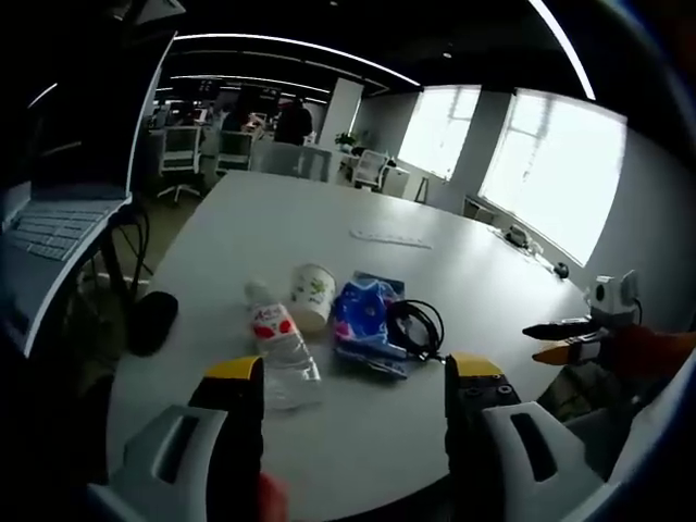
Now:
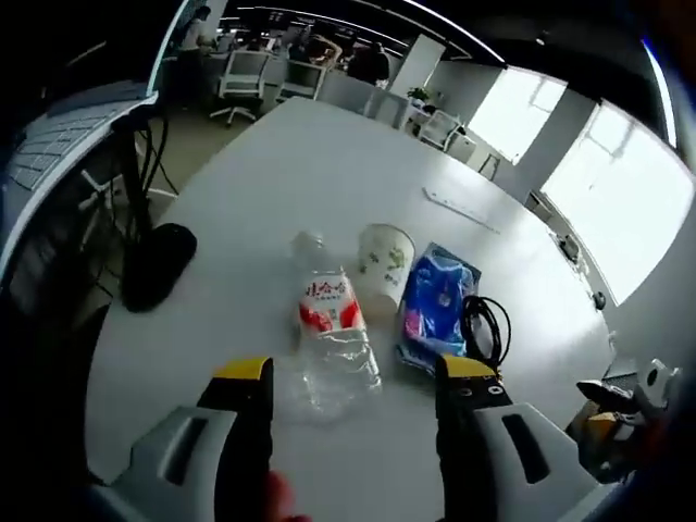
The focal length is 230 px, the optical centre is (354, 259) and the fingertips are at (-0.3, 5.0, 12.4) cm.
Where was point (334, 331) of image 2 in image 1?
[277, 338]
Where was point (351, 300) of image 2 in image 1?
[286, 317]
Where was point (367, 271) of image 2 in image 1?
[297, 299]
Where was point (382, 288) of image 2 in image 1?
[308, 308]
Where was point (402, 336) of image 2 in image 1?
[336, 341]
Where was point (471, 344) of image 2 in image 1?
[401, 337]
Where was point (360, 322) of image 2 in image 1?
[294, 329]
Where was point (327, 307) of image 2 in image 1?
[270, 323]
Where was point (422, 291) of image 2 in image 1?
[350, 308]
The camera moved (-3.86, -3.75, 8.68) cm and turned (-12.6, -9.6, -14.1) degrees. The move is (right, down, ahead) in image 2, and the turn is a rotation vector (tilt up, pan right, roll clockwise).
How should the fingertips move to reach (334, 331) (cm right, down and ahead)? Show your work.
Match in image 1: (277, 338)
Lens distortion: small
With the camera's turn undone = (277, 338) rotated by (12.6, 9.6, 14.1) degrees = (310, 268)
Shift in y = 268 - 331 = -63 px
Pixels from centre = 268 - 259 = 9 px
Depth = (focal length × move down - pixels from centre × move ahead) / shift = (230 × (-3.75) - 9 × 8.68) / (-63) = (-862.5 - 78.12) / (-63) = -940.62 / (-63) = 14.9 cm
Right of the camera ≈ -1.4 cm
Down from the camera ≈ 4.8 cm
From the fingertips = (right, down, depth) - fingertips = (-1.4, 4.8, 14.9) - (-0.3, 5.0, 12.4) = (-1.1, -0.2, 2.5) cm
Between the fingers? no
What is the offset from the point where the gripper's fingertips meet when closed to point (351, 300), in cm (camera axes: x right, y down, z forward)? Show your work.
Match in image 1: (286, 317)
Lens distortion: small
With the camera's turn undone = (286, 317) rotated by (12.6, 9.6, 14.1) degrees = (322, 252)
Shift in y = 252 - 300 = -48 px
Pixels from centre = 252 - 259 = -7 px
Depth = (focal length × move down - pixels from centre × move ahead) / shift = (230 × (-3.75) - (-7) × 8.68) / (-48) = (-862.5 - (-60.76)) / (-48) = -801.74 / (-48) = 16.7 cm
Right of the camera = (x - centre x) × depth / focal length = (351 - 354) × 16.7 / 230 = -0.2 cm
Down from the camera = (y - centre y) × depth / focal length = (300 - 259) × 16.7 / 230 = 3.0 cm
From the fingertips = (right, down, depth) - fingertips = (-0.2, 3.0, 16.7) - (-0.3, 5.0, 12.4) = (0.1, -2.0, 4.3) cm
Between the fingers? no
